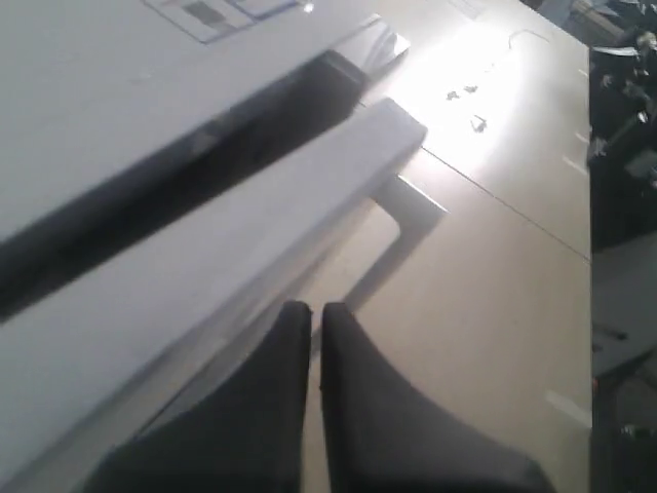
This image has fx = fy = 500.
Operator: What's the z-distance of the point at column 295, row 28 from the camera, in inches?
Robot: 9.5 in
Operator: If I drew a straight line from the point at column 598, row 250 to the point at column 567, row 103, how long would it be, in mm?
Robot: 340 mm
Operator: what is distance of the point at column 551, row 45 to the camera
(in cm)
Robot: 139.6 cm
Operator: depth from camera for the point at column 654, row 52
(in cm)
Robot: 86.0 cm
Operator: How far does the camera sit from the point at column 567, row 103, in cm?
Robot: 113.3 cm
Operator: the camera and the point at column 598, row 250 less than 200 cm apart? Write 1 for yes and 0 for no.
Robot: 1
